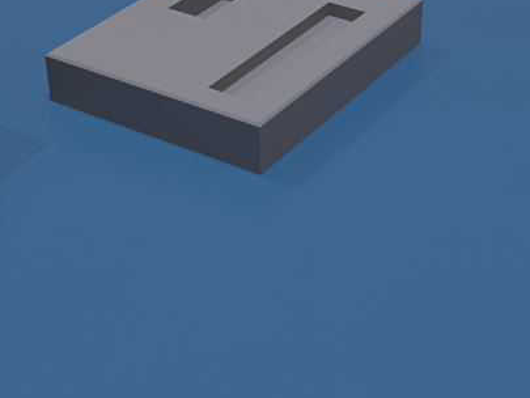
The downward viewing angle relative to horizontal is 34°.
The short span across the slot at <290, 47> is 0.9 cm.
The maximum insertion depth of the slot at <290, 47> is 0.3 cm.
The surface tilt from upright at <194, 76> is 90°.
